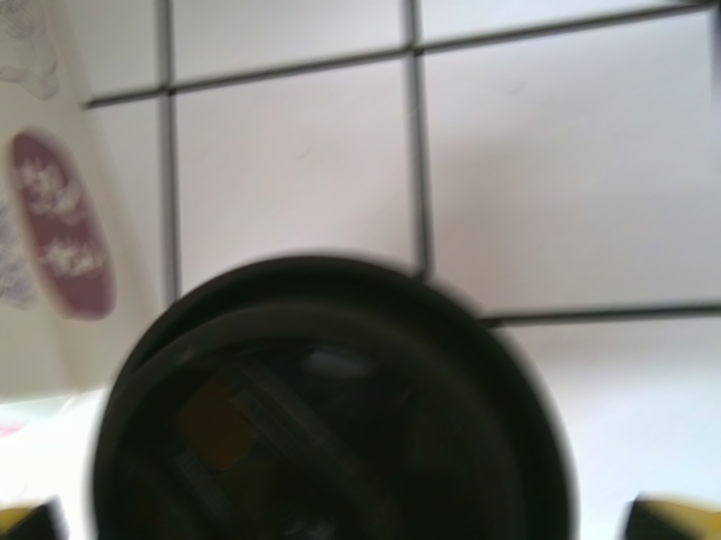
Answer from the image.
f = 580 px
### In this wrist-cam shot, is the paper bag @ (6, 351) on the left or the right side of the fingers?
That's left.

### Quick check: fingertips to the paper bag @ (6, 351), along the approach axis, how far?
About 6.8 centimeters along the axis.

